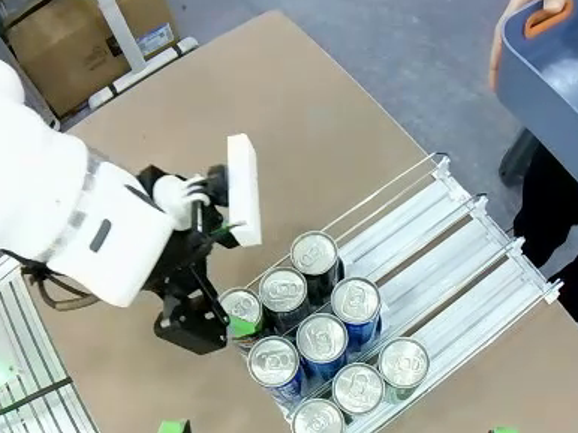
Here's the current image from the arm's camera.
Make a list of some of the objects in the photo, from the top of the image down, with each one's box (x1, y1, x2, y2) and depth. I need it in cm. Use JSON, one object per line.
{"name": "soda can", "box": [290, 231, 343, 306], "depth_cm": 58.4}
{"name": "soda can", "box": [259, 268, 308, 334], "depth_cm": 56.8}
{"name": "soda can", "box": [331, 277, 382, 351], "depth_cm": 54.6}
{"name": "soda can", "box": [220, 289, 264, 354], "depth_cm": 56.3}
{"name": "soda can", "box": [296, 313, 347, 382], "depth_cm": 53.3}
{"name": "soda can", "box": [247, 337, 304, 406], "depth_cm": 52.7}
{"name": "soda can", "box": [377, 339, 430, 402], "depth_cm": 52.1}
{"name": "soda can", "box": [332, 363, 385, 415], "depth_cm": 51.5}

